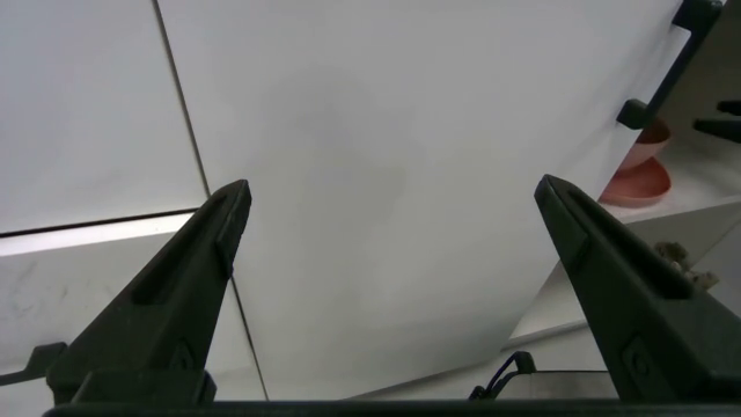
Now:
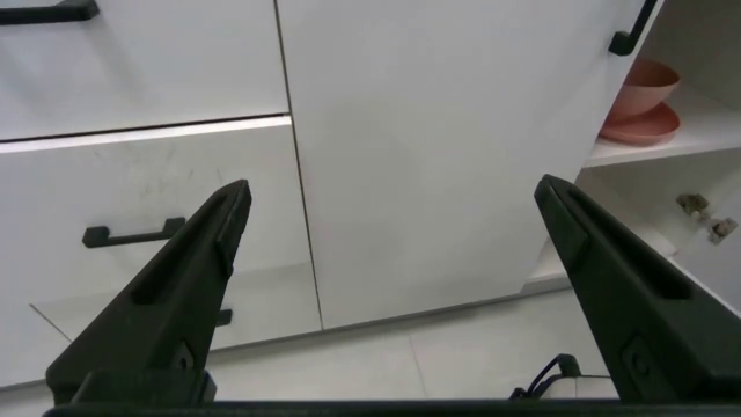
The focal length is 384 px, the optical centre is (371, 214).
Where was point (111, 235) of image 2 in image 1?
out of view
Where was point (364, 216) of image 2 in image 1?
[317, 311]
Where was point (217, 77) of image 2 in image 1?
[88, 169]
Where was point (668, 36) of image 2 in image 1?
hidden
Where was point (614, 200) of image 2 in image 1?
hidden
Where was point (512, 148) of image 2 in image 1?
[499, 230]
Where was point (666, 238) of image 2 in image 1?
hidden
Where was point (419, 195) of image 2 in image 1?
[386, 284]
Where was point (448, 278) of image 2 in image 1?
[420, 359]
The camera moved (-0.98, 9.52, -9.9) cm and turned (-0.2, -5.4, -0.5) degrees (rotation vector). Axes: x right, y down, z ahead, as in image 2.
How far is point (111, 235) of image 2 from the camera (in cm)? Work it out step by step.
Same point in image 1: out of view, so can't triangulate
Depth ~ 42.5 cm
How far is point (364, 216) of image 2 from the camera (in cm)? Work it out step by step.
Same point in image 1: (317, 311)
Lens distortion: small
Without the rotation = (317, 311) rotated by (0.2, 5.4, 0.5) degrees = (353, 308)
Disparity in y = 308 - 216 = 92 px
Pixels from centre = 308 - 214 = 94 px
Depth = (focal length * move down - pixels from centre * move ahead) / disparity = (384 * 9.52 - 94 * (-9.9)) / 92 = (3655.68 - (-930.6)) / 92 = 4586.28 / 92 = 49.9 cm
